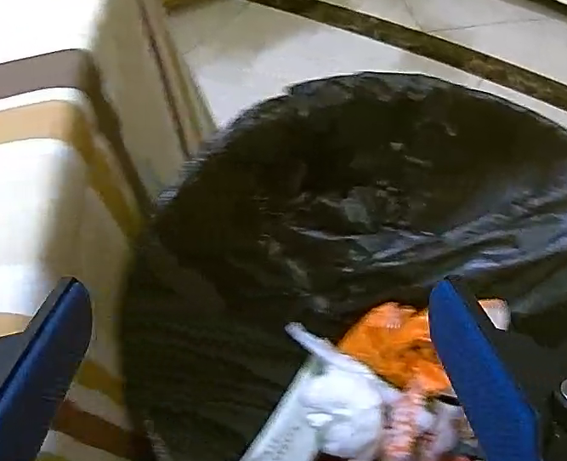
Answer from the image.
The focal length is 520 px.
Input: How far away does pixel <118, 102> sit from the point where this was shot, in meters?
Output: 0.263
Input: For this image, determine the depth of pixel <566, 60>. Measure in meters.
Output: 1.158
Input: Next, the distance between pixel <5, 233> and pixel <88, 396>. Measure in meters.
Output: 0.063
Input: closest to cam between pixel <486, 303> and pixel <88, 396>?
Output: pixel <88, 396>
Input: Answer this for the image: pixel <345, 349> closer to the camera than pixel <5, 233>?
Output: no
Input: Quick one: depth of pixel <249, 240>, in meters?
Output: 0.313
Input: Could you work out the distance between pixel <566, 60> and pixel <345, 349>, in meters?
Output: 1.216
